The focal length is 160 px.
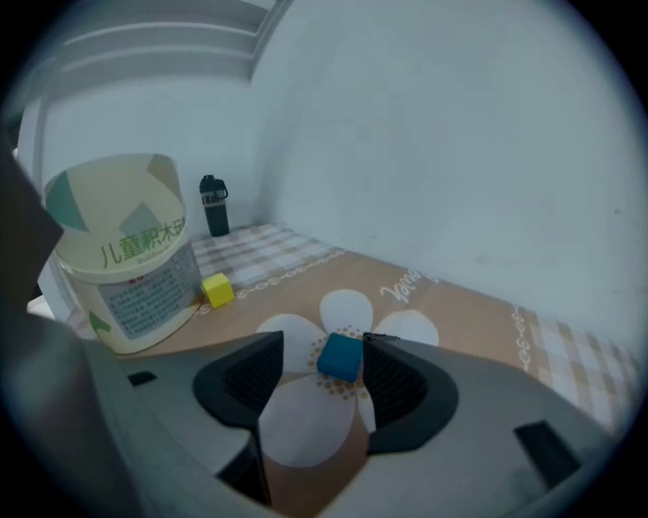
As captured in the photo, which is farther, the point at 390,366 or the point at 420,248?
the point at 420,248

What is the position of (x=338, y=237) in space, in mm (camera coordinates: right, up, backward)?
(35, 52, -372)

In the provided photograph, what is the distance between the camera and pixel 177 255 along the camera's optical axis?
0.442ft

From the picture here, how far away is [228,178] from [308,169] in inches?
17.10

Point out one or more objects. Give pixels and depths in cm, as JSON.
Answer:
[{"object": "yellow block", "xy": [218, 291], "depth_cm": 17.1}, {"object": "blue block", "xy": [338, 355], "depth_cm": 10.8}]

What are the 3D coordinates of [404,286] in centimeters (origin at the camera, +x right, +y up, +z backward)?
(11.6, -4.0, -21.2)

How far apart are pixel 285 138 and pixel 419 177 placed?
0.412m

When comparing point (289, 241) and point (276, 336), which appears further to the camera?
point (289, 241)

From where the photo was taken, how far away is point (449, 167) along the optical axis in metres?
0.177

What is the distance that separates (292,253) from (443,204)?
29.0 centimetres

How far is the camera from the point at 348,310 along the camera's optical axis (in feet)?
0.573

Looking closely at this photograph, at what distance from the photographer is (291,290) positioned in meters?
0.213

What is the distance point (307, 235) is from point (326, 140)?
0.251 m

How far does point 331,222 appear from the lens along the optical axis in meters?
0.377

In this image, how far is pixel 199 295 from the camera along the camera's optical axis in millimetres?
173

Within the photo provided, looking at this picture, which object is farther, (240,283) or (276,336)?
(240,283)

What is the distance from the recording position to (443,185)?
0.192 m

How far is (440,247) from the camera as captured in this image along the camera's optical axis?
0.728 feet
